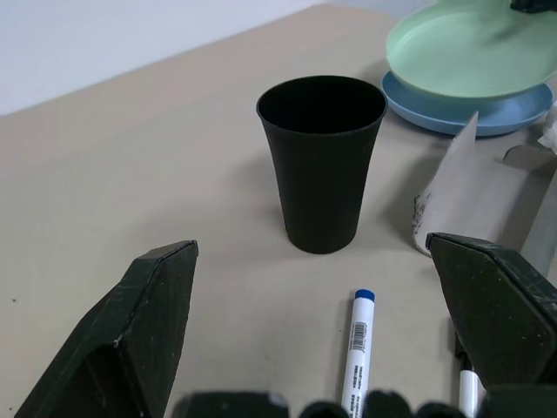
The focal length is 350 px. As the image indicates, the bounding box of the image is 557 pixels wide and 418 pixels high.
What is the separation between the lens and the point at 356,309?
0.192 metres

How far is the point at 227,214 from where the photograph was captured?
0.914 feet

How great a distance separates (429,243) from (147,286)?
8.4 centimetres

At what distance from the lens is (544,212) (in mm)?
220

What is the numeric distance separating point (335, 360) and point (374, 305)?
1.51 inches

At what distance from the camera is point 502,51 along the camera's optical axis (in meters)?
0.367

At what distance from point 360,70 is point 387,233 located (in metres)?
0.317

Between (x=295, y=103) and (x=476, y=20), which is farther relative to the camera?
(x=476, y=20)

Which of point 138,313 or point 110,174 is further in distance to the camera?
point 110,174

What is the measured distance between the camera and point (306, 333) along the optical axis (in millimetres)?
206

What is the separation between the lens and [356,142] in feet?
0.589

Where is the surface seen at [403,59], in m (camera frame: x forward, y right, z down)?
(0.396, 0.146, -0.177)

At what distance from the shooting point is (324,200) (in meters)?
0.205

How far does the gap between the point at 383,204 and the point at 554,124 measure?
182 millimetres

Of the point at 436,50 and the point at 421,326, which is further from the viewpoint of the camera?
the point at 436,50

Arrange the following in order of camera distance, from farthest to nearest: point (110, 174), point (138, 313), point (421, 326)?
point (110, 174) → point (421, 326) → point (138, 313)

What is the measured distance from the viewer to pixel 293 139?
6.99 inches

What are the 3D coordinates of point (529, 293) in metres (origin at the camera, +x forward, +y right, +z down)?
(0.064, 0.048, 0.016)

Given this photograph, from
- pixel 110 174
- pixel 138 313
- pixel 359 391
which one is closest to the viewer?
pixel 138 313

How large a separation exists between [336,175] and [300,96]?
7.0cm

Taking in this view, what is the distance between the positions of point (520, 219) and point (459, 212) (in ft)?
0.135

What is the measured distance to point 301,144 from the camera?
17.9 cm

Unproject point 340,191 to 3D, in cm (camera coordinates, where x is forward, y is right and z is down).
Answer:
(20.2, 3.7, -1.2)
